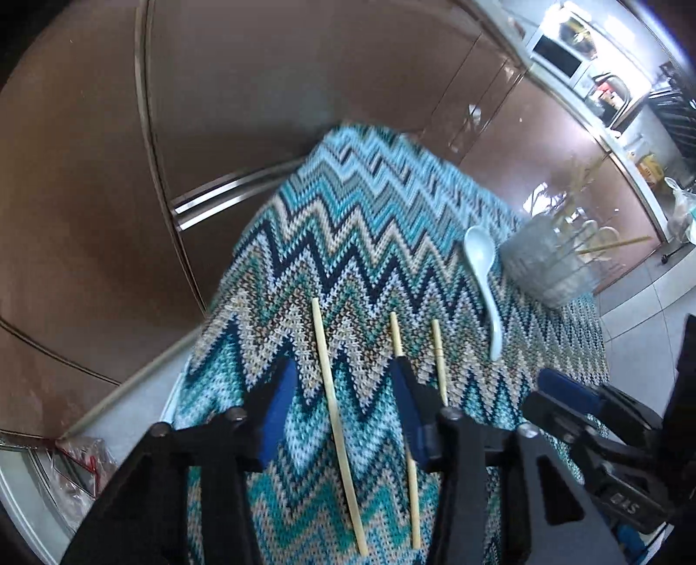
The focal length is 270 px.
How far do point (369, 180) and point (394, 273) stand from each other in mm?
129

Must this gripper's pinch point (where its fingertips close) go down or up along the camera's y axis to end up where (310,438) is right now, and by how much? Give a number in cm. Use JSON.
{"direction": "down", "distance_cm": 5.8}

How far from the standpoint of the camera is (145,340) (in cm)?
38.0

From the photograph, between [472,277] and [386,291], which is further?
[472,277]

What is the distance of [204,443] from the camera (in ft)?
0.214

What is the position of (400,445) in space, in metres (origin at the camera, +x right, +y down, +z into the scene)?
(0.040, 0.109, 0.165)

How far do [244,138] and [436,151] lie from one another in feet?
2.249

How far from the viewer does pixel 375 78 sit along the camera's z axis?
29.0cm

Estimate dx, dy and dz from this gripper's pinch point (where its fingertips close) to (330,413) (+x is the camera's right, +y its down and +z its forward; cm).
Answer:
(-0.8, 4.4, 3.1)

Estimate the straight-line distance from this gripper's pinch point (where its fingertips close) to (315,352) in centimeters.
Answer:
5.5

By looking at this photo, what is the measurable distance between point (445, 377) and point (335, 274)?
126 mm

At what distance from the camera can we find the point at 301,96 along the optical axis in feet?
0.812

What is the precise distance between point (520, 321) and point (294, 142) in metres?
0.364

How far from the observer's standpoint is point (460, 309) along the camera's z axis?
242mm

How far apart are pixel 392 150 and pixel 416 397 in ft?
1.163

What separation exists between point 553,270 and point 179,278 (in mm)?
508

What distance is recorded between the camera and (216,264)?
389mm

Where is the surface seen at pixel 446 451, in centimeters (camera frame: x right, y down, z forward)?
(3.0, 4.6, 6.4)

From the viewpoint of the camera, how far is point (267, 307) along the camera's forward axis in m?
0.182

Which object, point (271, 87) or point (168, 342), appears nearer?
point (271, 87)

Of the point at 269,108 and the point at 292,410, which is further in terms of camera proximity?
the point at 269,108

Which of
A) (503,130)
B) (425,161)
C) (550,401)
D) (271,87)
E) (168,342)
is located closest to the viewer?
(550,401)

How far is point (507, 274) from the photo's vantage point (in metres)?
0.295

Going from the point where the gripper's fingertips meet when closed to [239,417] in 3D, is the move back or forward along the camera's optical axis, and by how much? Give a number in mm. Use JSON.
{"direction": "back", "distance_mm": 56}

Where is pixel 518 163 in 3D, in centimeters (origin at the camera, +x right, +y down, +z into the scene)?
(73.2, -54.3, 84.6)

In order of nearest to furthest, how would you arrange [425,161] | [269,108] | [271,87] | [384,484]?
[384,484]
[271,87]
[269,108]
[425,161]

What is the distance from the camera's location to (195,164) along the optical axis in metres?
0.227
